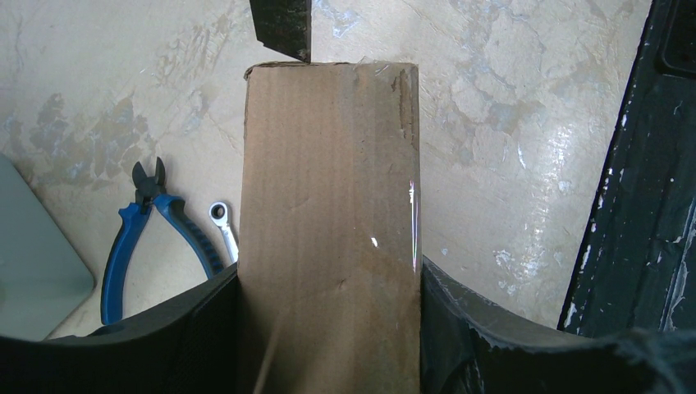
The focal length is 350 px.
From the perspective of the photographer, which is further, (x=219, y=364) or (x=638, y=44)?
(x=638, y=44)

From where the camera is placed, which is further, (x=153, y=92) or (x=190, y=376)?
(x=153, y=92)

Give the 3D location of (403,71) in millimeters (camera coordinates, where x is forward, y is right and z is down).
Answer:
(118, 17, -43)

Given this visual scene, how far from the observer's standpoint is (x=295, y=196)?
0.381 feet

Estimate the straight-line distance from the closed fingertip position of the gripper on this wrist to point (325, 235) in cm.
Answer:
3.7

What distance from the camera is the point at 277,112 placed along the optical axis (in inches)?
4.73

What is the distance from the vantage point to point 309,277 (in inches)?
4.45

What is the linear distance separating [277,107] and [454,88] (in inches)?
8.83

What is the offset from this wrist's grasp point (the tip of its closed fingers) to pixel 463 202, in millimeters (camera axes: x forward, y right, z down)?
(141, 98, -22)

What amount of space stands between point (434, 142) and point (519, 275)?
0.13 m

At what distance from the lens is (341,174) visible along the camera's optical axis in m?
0.12

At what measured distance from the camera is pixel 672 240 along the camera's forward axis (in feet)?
0.85

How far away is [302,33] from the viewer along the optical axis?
4.37 inches

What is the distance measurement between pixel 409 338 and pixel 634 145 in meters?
0.27

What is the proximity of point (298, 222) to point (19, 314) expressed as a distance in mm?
280

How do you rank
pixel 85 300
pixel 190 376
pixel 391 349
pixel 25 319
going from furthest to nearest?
pixel 85 300, pixel 25 319, pixel 391 349, pixel 190 376

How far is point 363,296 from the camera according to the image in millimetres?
111

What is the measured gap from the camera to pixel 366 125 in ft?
0.38

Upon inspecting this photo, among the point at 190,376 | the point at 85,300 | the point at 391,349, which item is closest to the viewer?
the point at 190,376

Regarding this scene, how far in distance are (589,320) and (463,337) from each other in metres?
0.24

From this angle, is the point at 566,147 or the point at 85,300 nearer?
the point at 566,147

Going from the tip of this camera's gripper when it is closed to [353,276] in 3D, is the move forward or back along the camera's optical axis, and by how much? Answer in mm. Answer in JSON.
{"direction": "back", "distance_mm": 36}

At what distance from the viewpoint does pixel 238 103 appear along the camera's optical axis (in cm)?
33.1

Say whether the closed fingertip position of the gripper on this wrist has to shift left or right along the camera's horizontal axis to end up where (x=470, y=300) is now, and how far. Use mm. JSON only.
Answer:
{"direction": "right", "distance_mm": 39}

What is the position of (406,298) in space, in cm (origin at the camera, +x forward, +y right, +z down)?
(11.1, 1.7, 3.1)

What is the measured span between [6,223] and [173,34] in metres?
0.22

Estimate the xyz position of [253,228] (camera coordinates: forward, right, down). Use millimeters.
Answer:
(116, -33, 9)
